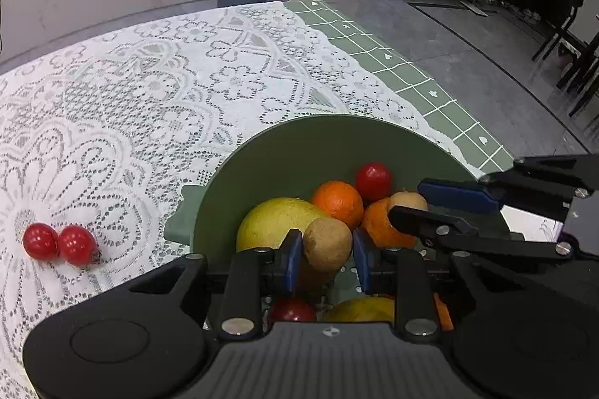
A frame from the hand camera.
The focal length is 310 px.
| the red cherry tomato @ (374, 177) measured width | 1.1 inches |
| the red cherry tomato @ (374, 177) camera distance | 9.0 inches |
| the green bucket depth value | 8.3 inches |
